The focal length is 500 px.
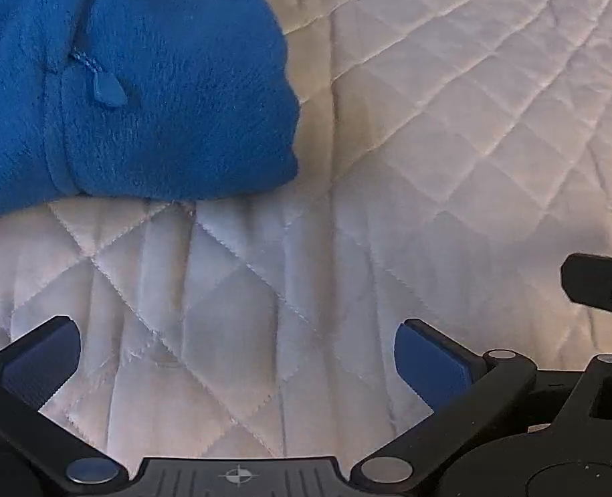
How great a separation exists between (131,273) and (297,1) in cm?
19.3

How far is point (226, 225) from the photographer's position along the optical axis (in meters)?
0.204

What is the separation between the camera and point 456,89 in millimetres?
272

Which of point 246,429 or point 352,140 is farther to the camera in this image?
point 352,140

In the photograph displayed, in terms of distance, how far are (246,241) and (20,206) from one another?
94 millimetres

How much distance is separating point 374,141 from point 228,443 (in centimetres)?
15.5

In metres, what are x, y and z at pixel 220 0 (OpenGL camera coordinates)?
(-0.033, 0.102, -0.184)

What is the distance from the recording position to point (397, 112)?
252 millimetres

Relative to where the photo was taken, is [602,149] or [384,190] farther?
[602,149]

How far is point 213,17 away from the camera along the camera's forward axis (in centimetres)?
17.4

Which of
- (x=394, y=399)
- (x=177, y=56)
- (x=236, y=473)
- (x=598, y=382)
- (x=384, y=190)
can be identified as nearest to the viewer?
(x=236, y=473)

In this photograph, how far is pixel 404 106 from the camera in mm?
256

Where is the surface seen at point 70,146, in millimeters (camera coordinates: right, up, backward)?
(-81, 35, -155)

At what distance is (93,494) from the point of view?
2.34 inches

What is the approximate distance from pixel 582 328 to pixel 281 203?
0.526ft

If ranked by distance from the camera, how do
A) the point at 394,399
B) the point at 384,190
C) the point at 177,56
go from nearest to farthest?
the point at 177,56
the point at 394,399
the point at 384,190

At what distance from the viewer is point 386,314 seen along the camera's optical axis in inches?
7.90

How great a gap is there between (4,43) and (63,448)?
0.501ft

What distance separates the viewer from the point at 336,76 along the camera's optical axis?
25.4 centimetres

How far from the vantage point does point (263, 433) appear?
6.70 inches

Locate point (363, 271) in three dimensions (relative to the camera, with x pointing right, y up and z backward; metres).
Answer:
(0.024, -0.010, -0.207)

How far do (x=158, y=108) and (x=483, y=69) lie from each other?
220mm
